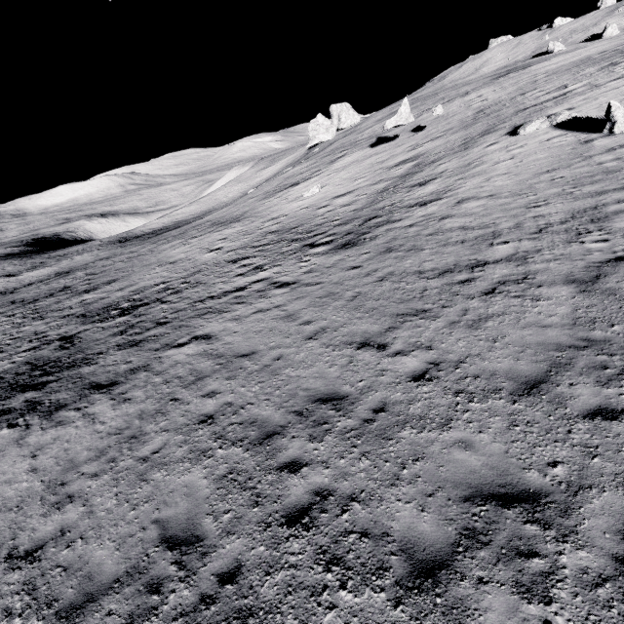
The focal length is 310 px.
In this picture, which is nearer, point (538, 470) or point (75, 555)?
point (538, 470)

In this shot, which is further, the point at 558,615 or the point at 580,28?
the point at 580,28

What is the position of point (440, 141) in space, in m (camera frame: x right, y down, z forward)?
(10.97, -14.55, 26.69)

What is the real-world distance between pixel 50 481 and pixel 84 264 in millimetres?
48099

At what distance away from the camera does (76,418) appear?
10586 millimetres

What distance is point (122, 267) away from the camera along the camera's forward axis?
1320 inches

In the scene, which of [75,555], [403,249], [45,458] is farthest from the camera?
[403,249]

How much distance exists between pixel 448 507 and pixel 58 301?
111 feet

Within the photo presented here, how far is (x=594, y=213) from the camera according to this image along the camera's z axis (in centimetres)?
1126

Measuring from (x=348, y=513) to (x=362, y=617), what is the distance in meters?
1.36

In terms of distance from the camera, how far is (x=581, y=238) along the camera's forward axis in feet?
33.8

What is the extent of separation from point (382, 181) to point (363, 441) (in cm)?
2276

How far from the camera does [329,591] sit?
4.52 metres

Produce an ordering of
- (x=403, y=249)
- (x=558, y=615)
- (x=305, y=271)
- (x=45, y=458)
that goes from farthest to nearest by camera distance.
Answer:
(x=305, y=271) > (x=403, y=249) > (x=45, y=458) > (x=558, y=615)

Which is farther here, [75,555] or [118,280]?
[118,280]

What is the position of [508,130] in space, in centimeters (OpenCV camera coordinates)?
(1379, -1277, 2191)

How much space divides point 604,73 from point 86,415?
3764 centimetres

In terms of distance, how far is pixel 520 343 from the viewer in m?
7.50

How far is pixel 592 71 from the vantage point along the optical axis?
24.2 meters

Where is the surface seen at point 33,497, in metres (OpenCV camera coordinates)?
(-7.07, 4.72, 7.92)

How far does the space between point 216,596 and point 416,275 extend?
1072 cm

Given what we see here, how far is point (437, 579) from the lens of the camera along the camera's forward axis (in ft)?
14.0

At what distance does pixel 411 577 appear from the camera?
4371mm
